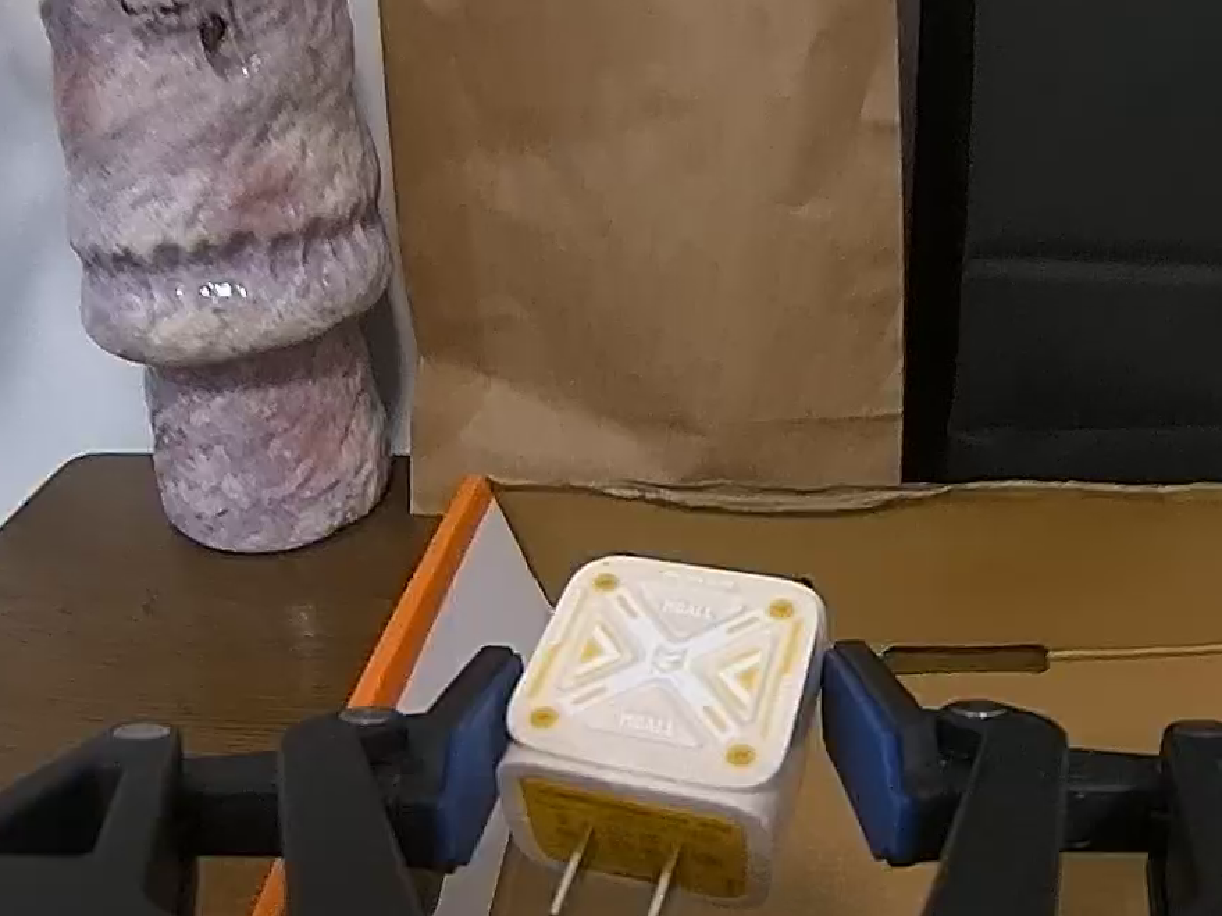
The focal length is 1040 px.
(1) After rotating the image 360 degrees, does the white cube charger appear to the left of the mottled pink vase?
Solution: no
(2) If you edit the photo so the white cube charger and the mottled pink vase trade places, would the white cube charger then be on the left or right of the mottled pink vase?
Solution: left
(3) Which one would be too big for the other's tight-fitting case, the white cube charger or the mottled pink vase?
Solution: the mottled pink vase
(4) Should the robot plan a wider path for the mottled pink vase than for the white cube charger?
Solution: yes
